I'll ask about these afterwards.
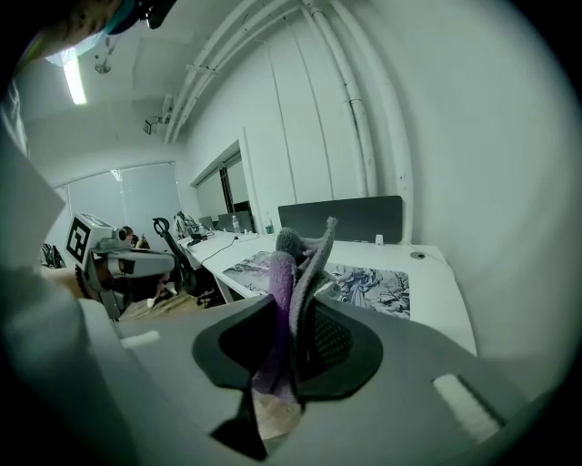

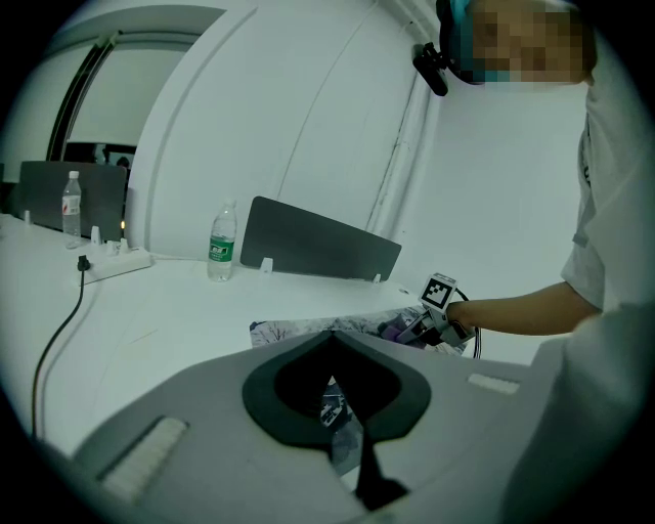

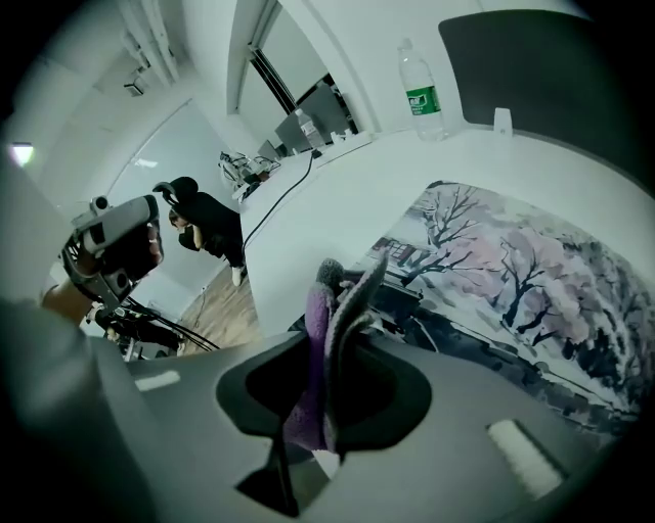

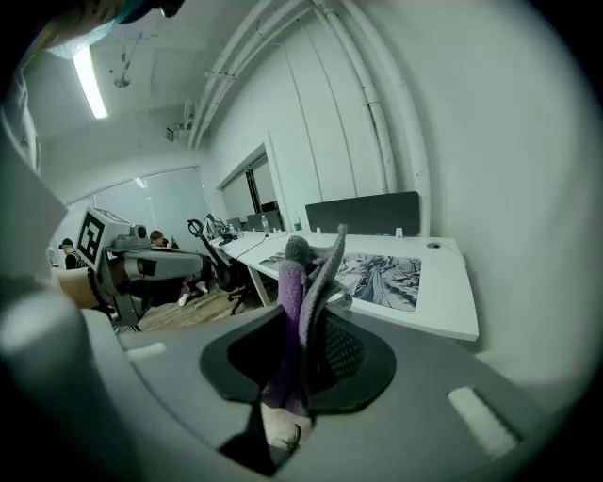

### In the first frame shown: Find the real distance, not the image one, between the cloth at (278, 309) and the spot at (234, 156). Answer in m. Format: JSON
{"estimate_m": 2.005}

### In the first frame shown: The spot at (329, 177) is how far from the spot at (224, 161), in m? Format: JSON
{"estimate_m": 1.675}

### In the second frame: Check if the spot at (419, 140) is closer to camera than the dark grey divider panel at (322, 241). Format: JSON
{"estimate": false}

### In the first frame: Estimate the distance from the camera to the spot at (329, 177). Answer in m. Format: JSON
{"estimate_m": 0.858}

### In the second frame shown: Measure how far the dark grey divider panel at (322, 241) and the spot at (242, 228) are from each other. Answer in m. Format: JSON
{"estimate_m": 0.315}

